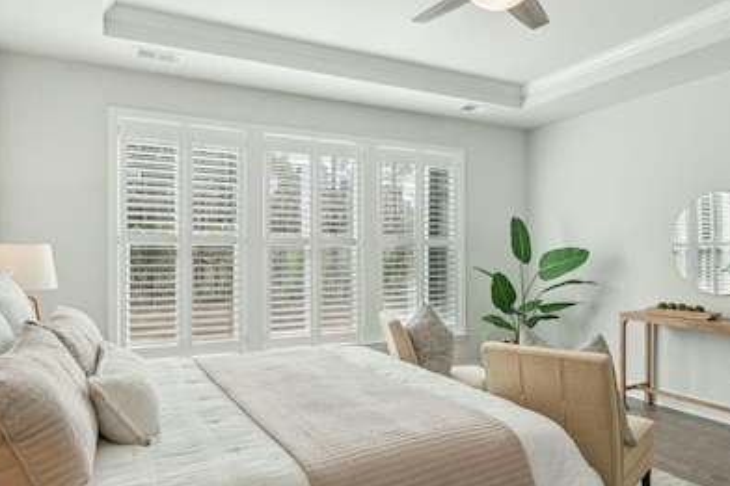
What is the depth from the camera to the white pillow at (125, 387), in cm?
187.2
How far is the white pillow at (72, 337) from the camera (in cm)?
226.4
